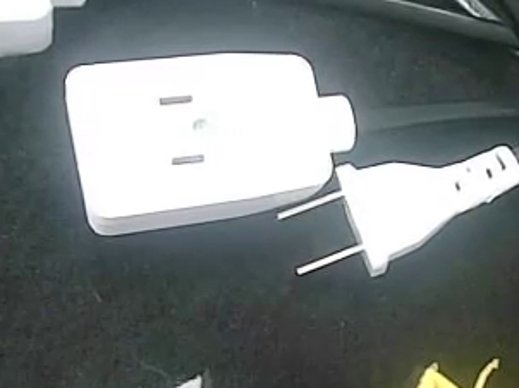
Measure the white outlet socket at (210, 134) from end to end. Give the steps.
Physical size ≈ 5.6 cm
Edge pixels: (74, 154), (353, 114)
Size in pixels = √((353 - 74)² + (154 - 114)²) = 282 px
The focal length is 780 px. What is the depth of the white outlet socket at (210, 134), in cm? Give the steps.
Distance from the camera = focal length · physical size / size in pixels = 780 · 5.6 / 282 = 15.5 cm
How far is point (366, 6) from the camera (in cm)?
17.8
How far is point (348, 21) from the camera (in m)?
0.18
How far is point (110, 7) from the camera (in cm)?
17.0
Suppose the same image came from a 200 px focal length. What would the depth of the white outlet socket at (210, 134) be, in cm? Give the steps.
Distance from the camera = focal length · physical size / size in pixels = 200 · 5.6 / 282 = 4.0 cm
